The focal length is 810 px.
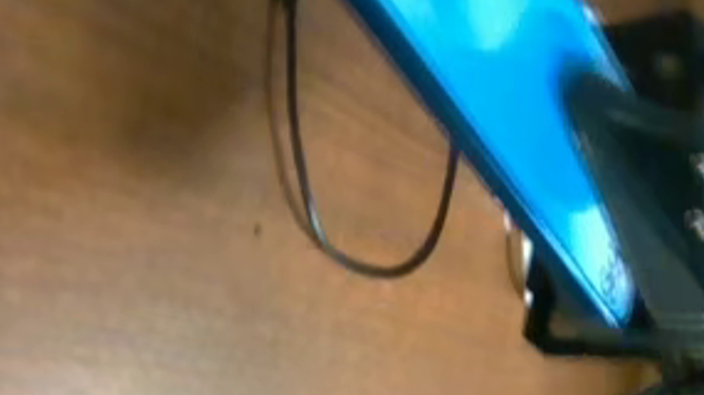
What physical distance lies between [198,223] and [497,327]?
0.321 m

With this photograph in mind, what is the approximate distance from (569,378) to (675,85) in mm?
494

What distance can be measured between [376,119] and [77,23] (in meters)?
0.201

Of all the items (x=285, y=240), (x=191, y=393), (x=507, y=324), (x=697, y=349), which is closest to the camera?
(x=697, y=349)

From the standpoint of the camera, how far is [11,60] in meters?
0.282

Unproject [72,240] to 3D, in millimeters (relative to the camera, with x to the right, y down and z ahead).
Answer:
(-107, 16, 310)

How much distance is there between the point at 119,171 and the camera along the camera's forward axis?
325 mm

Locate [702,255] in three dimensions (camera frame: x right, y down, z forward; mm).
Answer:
(101, 16, 234)

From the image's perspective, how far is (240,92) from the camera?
14.70 inches

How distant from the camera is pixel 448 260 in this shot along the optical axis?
1.782ft

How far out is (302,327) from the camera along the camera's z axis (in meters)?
0.429

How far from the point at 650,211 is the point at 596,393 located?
0.628 meters

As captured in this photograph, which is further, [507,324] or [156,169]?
[507,324]

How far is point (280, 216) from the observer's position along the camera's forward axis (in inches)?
15.95

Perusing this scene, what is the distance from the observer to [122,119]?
1.059ft

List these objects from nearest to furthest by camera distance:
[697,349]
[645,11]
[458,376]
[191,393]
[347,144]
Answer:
[697,349], [191,393], [347,144], [458,376], [645,11]

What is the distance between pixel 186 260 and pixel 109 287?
0.041 m

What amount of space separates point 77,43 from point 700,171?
0.224 metres

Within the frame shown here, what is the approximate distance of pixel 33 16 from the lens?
0.286 metres

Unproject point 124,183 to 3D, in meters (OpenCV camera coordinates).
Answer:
(-0.093, -0.006, 0.328)

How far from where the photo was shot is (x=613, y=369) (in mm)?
844

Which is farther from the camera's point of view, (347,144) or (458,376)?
(458,376)

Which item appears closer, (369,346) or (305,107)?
(305,107)
